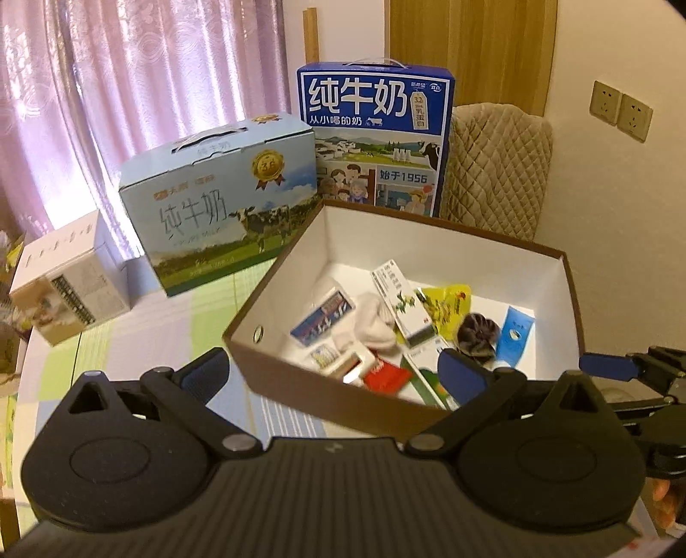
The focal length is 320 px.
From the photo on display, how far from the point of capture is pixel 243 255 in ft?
1.603

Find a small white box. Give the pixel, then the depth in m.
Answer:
(69, 279), 0.348 m

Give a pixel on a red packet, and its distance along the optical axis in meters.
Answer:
[386, 378], 0.342 meters

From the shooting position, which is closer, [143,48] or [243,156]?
[243,156]

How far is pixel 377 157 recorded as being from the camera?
47.7cm

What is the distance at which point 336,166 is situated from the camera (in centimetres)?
50.3

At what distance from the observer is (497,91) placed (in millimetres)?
571

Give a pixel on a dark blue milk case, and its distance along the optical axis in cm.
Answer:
[373, 142], 46.0 cm

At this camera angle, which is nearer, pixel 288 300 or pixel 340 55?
pixel 288 300

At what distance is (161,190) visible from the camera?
356 millimetres

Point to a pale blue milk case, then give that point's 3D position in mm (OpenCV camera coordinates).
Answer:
(223, 202), at (-152, -98, 414)

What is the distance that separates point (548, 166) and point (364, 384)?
788 millimetres

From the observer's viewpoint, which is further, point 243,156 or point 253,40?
point 253,40

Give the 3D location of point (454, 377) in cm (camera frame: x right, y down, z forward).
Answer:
(4.8, 4.2, 11.7)

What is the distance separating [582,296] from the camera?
2.362 feet

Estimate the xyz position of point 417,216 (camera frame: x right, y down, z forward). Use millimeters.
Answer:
(108, -75, 400)

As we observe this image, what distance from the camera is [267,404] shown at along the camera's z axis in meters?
0.346

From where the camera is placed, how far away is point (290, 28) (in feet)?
2.917

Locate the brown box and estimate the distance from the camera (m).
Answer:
(335,399), 0.268 m

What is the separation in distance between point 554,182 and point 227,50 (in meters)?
1.234

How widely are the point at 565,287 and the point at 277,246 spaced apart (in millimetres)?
427

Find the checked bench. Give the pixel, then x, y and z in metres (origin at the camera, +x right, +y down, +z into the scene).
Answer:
(129, 344), at (-0.308, 0.105, 0.401)

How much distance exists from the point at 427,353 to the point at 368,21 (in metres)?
0.584
